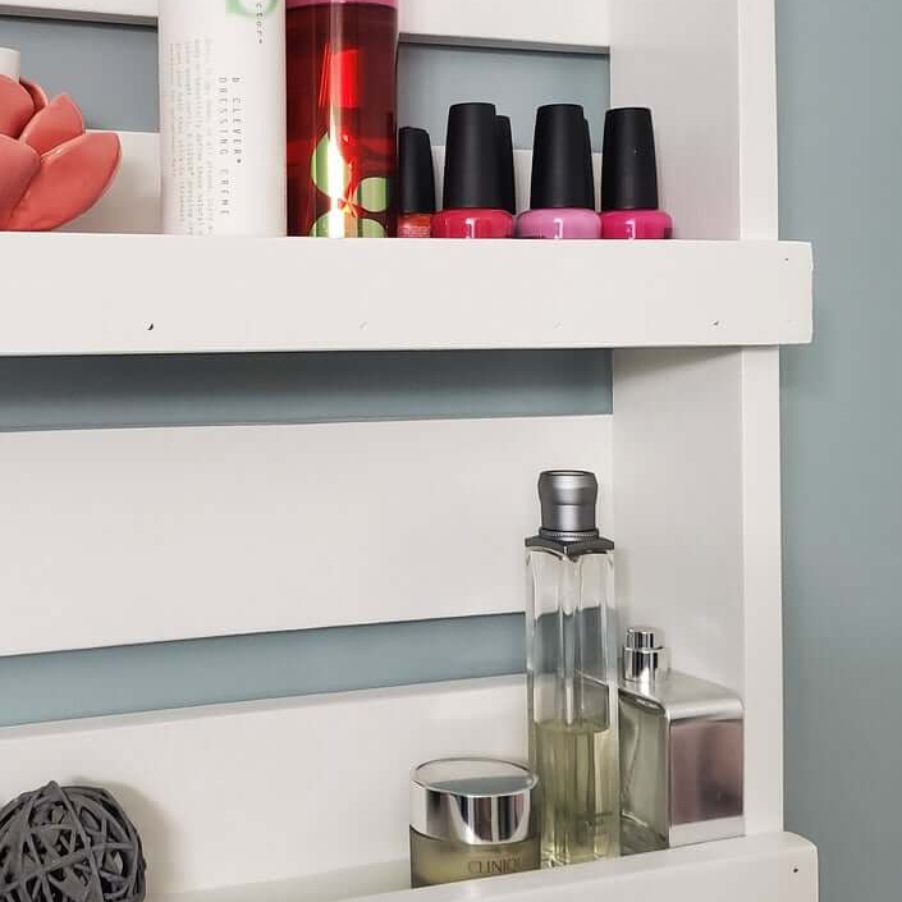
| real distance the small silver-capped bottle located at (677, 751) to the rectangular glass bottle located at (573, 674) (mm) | 58 |
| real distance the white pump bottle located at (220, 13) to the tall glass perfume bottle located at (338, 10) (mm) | 65 |
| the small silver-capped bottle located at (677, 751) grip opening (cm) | 5.4 |
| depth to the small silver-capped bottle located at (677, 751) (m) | 0.908 |
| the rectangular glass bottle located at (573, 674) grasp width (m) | 0.039 |
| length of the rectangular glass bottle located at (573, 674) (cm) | 17.1 |
